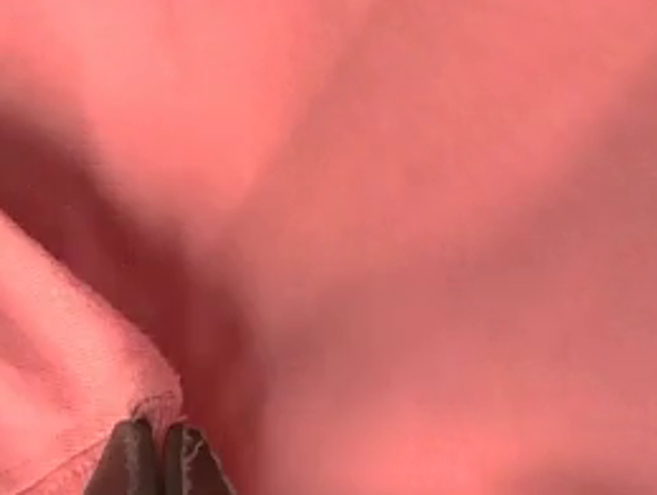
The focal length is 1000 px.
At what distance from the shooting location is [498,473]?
0.545 ft

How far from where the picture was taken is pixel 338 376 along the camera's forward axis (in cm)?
16.6

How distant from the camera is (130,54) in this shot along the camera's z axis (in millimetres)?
160

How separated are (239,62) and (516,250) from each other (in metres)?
0.05

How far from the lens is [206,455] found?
0.13 m

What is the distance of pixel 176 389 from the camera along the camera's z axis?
0.16m

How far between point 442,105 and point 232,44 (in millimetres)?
33

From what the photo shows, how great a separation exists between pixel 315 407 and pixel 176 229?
38 mm

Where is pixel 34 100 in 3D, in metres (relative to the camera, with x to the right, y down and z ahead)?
(-0.050, -0.025, 0.165)

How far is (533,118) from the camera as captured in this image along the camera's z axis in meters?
0.15

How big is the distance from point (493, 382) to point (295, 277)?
3.6 cm

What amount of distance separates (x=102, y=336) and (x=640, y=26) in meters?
0.09

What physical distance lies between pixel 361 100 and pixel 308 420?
0.05 metres

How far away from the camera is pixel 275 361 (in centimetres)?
16.8

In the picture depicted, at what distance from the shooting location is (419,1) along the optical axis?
0.15 meters

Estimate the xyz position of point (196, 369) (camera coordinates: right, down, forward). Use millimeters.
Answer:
(-23, 21, 170)

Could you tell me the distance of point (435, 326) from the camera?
162mm

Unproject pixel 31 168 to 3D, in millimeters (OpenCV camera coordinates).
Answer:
(-51, -14, 168)
